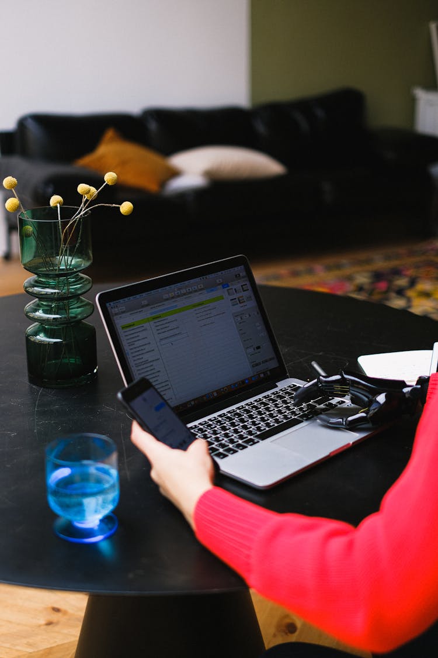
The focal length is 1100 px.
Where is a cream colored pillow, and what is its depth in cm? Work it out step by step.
Position in the image: (226, 163)
Edges: (167, 159), (285, 168)
Apparent size = √((285 - 167)² + (168 - 159)²) = 118 px
Physical size ≈ 45.5 cm
Distance from the camera = focal length · physical size / apparent size = 1100 · 45.5 / 118 = 424.2 cm
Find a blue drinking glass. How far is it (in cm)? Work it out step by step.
Position in the image: (83, 486)
Edges: (79, 433), (86, 543)
Apparent size = √((86 - 79)² + (543 - 433)²) = 110 px
Physical size ≈ 12.4 cm
Distance from the camera = focal length · physical size / apparent size = 1100 · 12.4 / 110 = 124.0 cm
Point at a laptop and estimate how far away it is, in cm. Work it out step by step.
Position in the image: (222, 369)
Edges: (137, 283), (312, 464)
Apparent size = √((312 - 137)² + (464 - 283)²) = 252 px
Physical size ≈ 34.1 cm
Distance from the camera = focal length · physical size / apparent size = 1100 · 34.1 / 252 = 148.8 cm
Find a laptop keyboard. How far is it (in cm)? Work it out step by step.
Position in the image: (258, 420)
Edges: (199, 437), (343, 400)
Apparent size = √((343 - 199)² + (437 - 400)²) = 149 px
Physical size ≈ 19.6 cm
Distance from the camera = focal length · physical size / apparent size = 1100 · 19.6 / 149 = 144.7 cm
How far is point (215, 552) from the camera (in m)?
1.213
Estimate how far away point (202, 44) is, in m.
4.629
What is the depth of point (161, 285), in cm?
150.4
